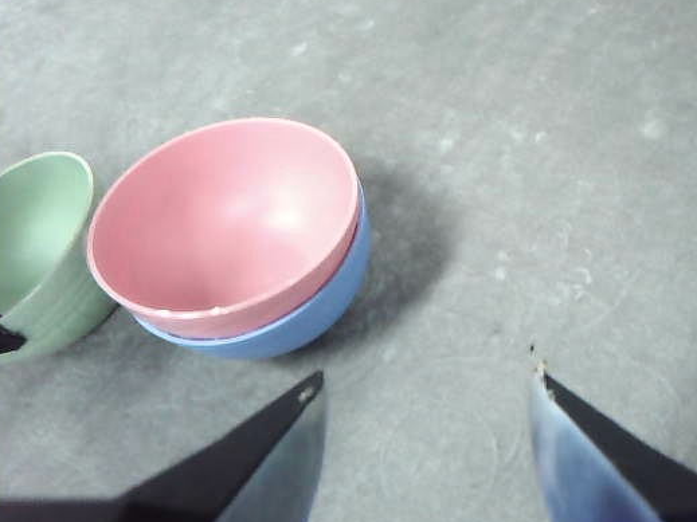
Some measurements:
[INFO] red bowl visible: Yep.
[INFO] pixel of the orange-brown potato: Not found.
[INFO] green bowl pixel: <36, 244>
[INFO] distance from fingertips to the blue bowl at <327, 305>: 19.4 centimeters.
